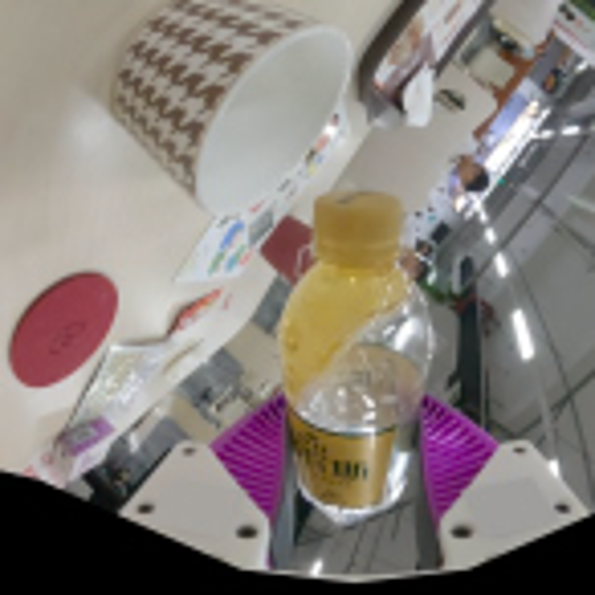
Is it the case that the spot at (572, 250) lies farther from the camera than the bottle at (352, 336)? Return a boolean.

True

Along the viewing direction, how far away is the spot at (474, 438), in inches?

3.8

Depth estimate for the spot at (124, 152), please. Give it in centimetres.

13.5

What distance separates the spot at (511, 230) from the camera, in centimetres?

628.7

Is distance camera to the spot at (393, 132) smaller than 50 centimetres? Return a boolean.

False

